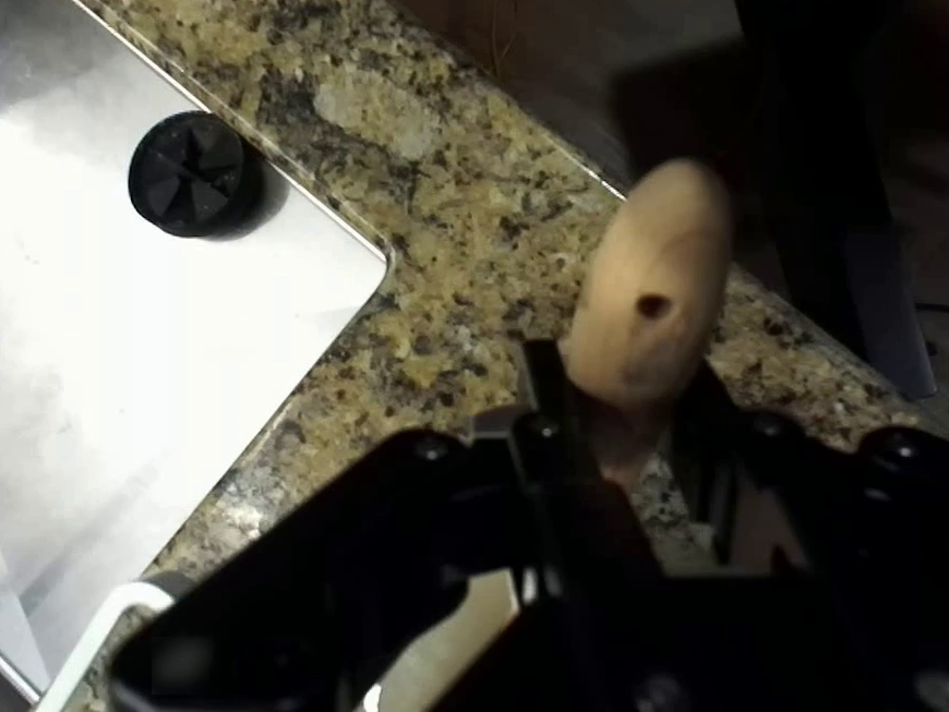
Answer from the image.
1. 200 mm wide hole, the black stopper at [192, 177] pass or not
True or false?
True.
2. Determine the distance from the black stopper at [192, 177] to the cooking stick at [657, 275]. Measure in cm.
44.7
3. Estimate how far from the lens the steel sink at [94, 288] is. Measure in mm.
554
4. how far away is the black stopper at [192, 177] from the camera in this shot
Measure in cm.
51.6
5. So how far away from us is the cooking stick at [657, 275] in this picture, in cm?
13.1
